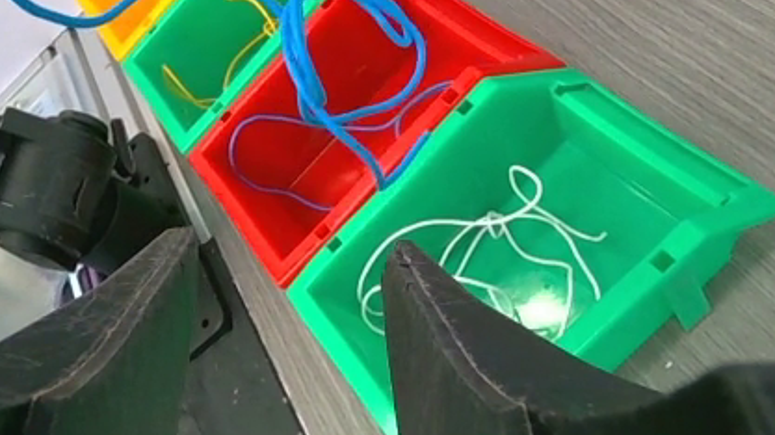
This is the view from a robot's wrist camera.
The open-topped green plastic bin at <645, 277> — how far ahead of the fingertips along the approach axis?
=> 5.5 cm
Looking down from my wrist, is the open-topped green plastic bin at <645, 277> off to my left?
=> no
